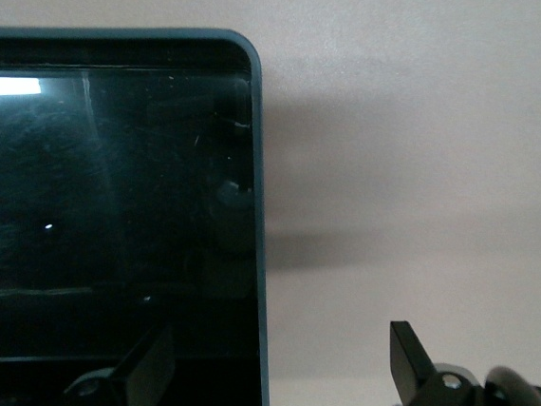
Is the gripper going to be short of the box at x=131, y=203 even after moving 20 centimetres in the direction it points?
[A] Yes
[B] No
B
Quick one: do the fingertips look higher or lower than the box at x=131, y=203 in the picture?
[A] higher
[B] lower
B
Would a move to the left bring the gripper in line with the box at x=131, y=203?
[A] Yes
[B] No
A
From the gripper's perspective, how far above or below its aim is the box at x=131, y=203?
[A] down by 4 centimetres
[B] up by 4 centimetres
B
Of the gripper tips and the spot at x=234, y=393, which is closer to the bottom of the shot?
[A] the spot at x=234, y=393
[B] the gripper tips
A
